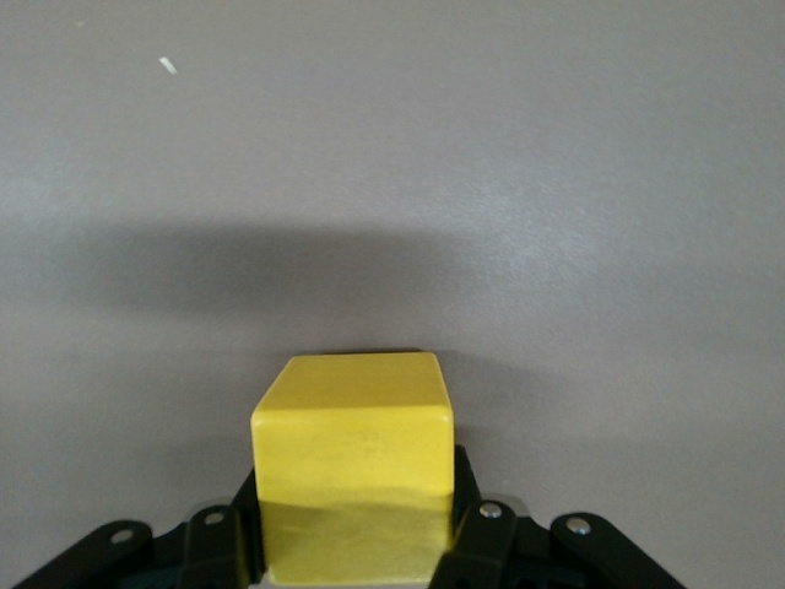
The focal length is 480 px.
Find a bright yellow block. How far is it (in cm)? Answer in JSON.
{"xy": [352, 428], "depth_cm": 11.8}
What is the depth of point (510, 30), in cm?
15.9
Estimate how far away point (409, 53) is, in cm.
16.0
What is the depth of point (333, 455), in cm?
11.9
